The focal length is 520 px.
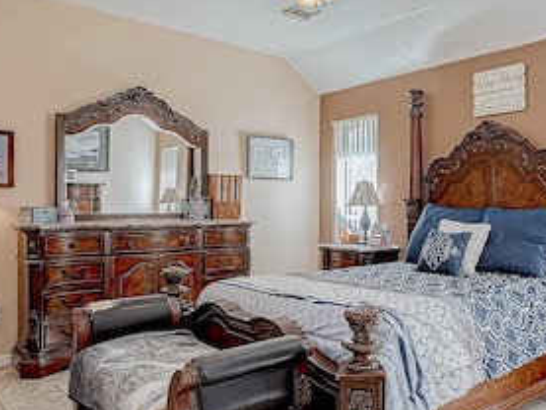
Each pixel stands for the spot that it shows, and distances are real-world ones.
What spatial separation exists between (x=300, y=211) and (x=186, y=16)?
2.33 m

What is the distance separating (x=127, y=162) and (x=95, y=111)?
1.63ft

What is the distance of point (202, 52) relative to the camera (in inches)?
210

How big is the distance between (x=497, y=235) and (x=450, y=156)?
1.15 meters

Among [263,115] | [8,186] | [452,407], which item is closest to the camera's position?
[452,407]

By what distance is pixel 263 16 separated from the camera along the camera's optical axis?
474 centimetres

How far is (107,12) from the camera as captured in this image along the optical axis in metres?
4.86

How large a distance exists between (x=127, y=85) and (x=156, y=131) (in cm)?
45

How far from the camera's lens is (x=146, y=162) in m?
5.09

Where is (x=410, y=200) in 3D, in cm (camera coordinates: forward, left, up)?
(468, -130, 4)

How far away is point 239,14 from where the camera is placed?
4727 millimetres

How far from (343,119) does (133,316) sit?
11.7 ft

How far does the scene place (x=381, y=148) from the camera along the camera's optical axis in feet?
17.5

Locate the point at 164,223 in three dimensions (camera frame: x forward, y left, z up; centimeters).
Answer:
(471, 85, -16)

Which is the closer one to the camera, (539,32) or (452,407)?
(452,407)

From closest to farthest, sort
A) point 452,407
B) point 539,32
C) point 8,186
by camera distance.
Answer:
1. point 452,407
2. point 539,32
3. point 8,186

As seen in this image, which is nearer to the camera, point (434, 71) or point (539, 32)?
point (539, 32)

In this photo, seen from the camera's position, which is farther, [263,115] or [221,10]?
[263,115]

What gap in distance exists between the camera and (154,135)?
5.12 m

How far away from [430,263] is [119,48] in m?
3.29

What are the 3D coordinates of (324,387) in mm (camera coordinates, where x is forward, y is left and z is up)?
(2255, -237, -789)

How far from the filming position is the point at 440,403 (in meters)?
2.24

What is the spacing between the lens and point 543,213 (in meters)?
3.43
